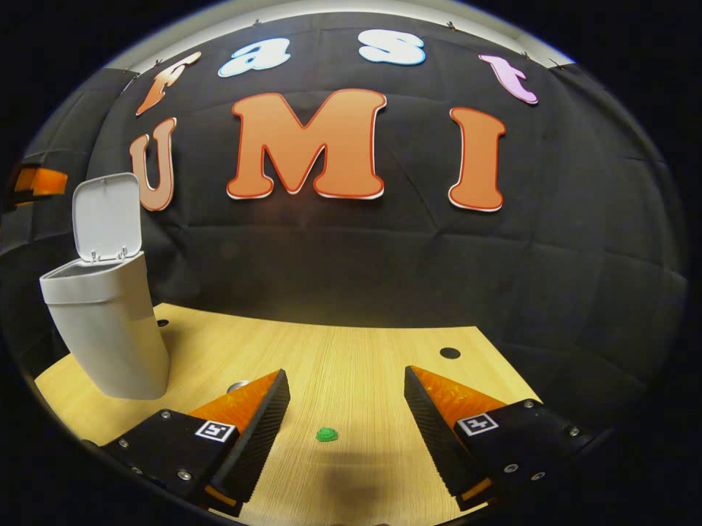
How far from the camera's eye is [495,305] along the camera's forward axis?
23.29 inches

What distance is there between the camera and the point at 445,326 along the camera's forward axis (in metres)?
0.620

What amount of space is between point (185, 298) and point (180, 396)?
41.4cm

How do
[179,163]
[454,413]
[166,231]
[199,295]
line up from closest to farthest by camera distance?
[454,413], [179,163], [166,231], [199,295]

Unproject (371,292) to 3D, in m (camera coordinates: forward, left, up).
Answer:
(0.577, -0.051, -0.084)

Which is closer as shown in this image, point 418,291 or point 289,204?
point 289,204

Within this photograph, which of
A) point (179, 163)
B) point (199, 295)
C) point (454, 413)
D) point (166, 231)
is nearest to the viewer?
point (454, 413)

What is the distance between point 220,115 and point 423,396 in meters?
0.705

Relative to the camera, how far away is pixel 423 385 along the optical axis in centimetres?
11.0

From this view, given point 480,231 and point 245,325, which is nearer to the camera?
point 480,231

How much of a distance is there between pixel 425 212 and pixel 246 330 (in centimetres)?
55.7

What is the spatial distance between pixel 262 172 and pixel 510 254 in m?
0.675

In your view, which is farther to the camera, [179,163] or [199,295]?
[199,295]

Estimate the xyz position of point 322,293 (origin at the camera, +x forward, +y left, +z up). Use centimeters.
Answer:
(57.9, 7.0, -8.7)

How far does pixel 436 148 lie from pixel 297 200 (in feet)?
1.136

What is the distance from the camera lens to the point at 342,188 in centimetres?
47.8

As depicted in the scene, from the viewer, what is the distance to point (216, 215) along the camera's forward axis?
50.1cm

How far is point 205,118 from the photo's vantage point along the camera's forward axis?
413 millimetres

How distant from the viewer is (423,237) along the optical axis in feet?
1.718

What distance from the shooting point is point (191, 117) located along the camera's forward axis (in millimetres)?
407

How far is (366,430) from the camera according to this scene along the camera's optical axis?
278mm

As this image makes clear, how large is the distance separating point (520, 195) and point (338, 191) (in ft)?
1.587

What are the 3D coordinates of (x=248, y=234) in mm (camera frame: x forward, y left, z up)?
(520, 246, 80)
